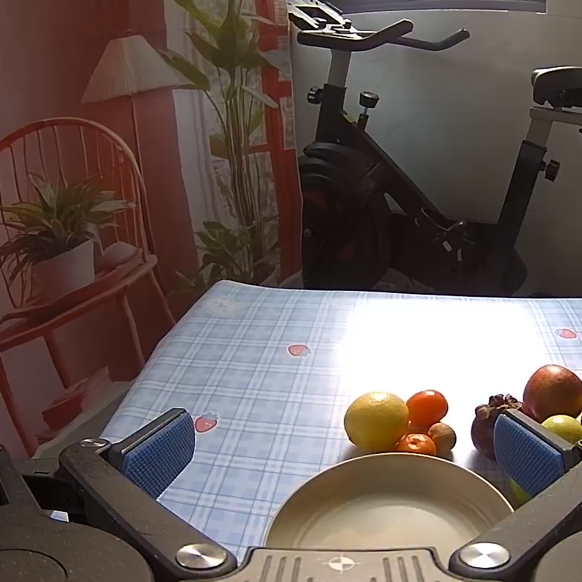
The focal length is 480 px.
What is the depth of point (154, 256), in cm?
98.3
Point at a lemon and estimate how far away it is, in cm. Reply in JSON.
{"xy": [378, 417], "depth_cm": 41.8}
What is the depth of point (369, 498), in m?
0.38
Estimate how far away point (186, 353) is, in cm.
59.1
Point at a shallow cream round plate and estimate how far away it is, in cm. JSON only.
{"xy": [375, 501], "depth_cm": 38.0}
